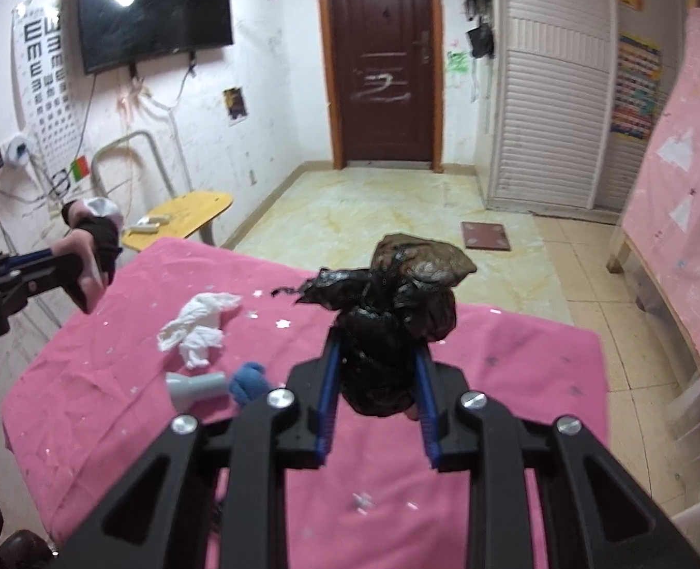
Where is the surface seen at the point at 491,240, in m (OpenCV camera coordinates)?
(0.776, -0.237, 1.618)

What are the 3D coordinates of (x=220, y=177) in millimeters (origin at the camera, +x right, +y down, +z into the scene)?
(-723, -574, 1579)

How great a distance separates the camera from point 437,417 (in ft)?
0.24

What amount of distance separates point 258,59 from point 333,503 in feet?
7.42

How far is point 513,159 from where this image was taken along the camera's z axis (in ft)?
5.28

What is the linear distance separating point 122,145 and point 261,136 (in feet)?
3.76

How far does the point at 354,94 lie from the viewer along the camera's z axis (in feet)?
7.12

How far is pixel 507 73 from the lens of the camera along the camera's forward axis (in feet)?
4.21

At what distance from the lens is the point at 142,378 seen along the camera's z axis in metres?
0.24

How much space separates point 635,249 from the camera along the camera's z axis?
1037 millimetres

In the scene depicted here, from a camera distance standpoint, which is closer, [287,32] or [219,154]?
[219,154]

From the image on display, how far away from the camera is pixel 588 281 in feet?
4.19

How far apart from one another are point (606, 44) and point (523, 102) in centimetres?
71.0

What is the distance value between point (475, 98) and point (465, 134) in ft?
1.03

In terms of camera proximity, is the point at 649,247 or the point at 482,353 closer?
the point at 482,353

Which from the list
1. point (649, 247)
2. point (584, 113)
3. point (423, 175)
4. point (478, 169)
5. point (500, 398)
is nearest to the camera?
point (500, 398)

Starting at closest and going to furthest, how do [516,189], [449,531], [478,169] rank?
[449,531], [516,189], [478,169]

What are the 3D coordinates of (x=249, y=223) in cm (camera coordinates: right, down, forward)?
(-65.1, -38.3, 195.0)

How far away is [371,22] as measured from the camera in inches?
69.01

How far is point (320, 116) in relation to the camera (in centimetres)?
230.1

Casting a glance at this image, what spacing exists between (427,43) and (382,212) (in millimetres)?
1346

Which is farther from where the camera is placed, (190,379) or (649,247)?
(649,247)

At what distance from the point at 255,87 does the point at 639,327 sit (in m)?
2.55
